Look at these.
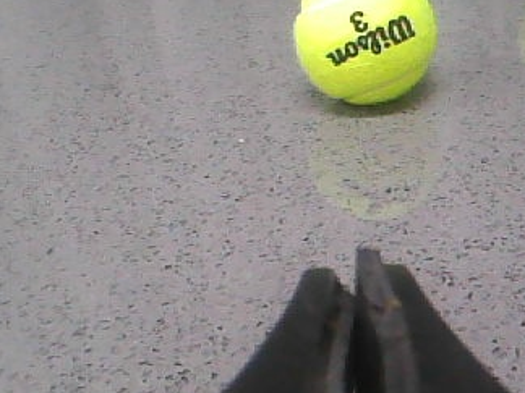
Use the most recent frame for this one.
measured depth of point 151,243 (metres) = 0.290
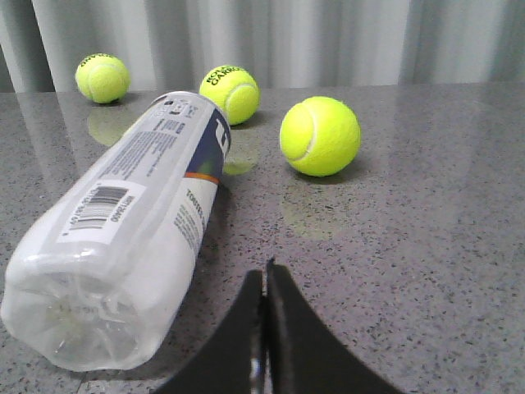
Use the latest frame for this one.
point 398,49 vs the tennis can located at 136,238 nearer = tennis can located at 136,238
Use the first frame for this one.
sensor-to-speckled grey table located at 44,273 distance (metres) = 0.283
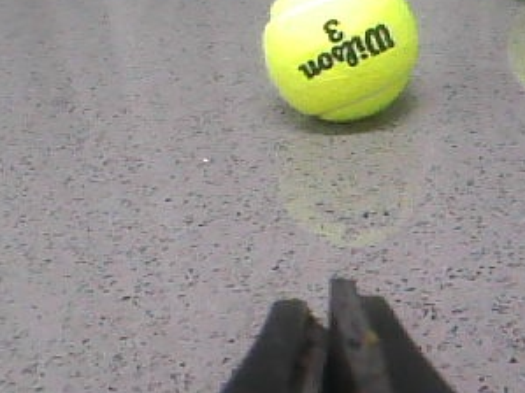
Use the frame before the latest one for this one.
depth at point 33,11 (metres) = 0.618
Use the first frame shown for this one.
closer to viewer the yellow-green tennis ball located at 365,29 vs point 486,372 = point 486,372
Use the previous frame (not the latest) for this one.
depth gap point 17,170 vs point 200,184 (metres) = 0.163
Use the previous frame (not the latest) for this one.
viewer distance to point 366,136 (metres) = 0.431
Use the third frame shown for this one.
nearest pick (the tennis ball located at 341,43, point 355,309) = point 355,309
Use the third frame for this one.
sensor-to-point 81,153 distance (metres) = 0.378
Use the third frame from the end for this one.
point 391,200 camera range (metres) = 0.295
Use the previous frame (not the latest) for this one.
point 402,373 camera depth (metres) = 0.171
